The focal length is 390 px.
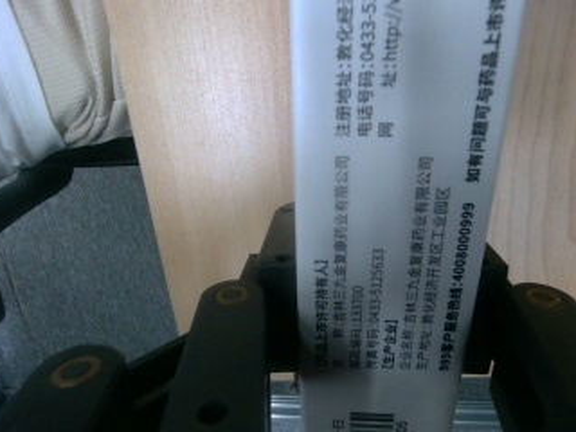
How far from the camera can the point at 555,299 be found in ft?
0.225

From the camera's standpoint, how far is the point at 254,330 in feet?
0.215

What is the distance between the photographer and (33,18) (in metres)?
0.241

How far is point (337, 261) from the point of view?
6.9 cm

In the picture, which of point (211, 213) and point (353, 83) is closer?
point (353, 83)

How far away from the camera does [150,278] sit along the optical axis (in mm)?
990

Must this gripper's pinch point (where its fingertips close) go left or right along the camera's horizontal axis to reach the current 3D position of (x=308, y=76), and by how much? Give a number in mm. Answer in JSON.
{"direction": "left", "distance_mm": 17}

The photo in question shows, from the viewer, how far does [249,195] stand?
22.7cm

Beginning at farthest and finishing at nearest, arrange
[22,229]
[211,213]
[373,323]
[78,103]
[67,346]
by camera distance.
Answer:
[67,346] > [22,229] > [78,103] > [211,213] > [373,323]

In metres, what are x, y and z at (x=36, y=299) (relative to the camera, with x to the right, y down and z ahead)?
(-0.639, 0.214, 1.062)

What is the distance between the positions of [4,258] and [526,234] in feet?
3.851

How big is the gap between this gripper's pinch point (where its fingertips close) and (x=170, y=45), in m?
0.153

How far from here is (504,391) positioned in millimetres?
68

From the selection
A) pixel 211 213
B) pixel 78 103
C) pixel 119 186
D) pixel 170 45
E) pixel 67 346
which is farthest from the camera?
pixel 67 346

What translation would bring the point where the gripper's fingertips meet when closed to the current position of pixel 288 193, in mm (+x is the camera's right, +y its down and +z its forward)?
(-19, -19, 113)

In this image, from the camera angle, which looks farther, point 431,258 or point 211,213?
point 211,213

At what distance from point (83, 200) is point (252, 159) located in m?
0.842

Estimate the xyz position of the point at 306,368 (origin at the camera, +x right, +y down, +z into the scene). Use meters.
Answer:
(0.004, 0.031, 0.079)

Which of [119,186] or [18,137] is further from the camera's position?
[119,186]

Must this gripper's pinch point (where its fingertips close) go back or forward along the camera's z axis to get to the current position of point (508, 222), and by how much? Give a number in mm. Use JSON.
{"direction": "forward", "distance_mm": 102}

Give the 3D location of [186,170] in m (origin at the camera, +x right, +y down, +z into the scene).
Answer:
(-0.057, -0.026, 0.227)

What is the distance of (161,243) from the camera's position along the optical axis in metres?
0.246

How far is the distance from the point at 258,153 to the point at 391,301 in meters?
0.160

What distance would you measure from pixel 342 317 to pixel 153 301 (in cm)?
102.4

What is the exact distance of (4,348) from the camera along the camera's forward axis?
44.67 inches

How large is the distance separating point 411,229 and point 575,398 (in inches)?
1.26
